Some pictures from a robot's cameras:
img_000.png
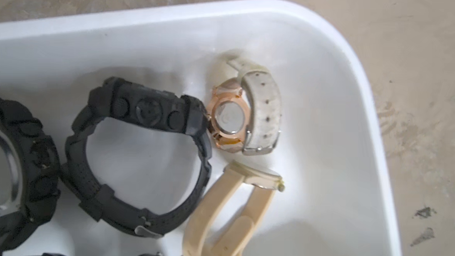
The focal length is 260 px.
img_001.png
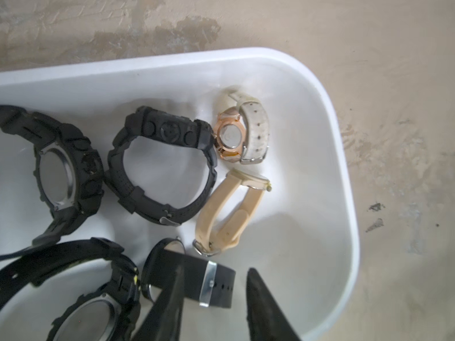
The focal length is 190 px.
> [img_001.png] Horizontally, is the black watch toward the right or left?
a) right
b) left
b
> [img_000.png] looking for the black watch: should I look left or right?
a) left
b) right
a
